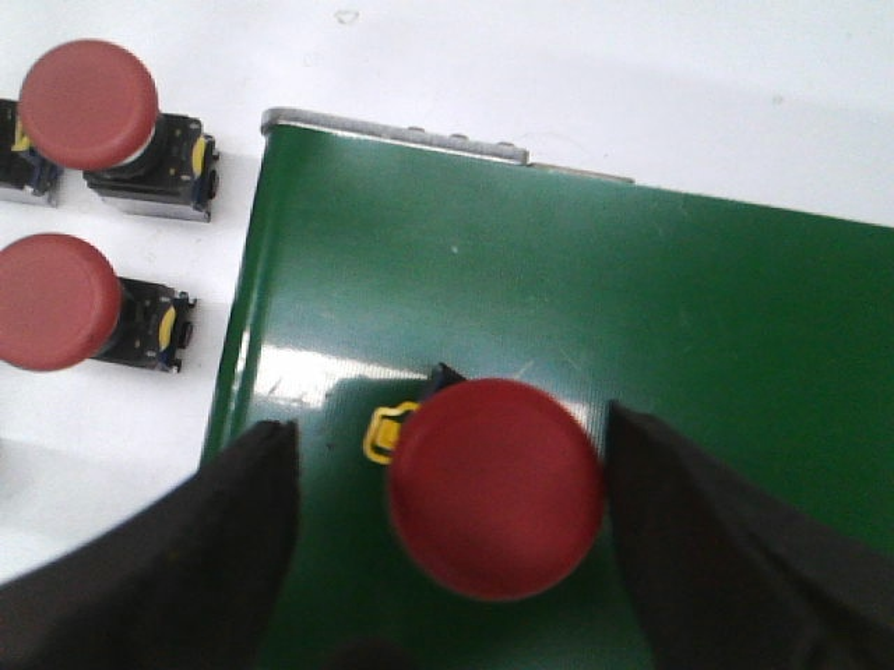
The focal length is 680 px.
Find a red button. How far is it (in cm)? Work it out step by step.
Position in the image: (495, 471)
Edges: (495, 380), (495, 599)
Size in pixels = 599 − 380 = 219 px
Physical size ≈ 4.0 cm
Depth = focal length × physical size / size in pixels = 680 × 4.0 / 219 = 12.4 cm
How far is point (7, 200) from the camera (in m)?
0.265
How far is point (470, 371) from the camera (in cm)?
19.8
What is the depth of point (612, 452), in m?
0.127
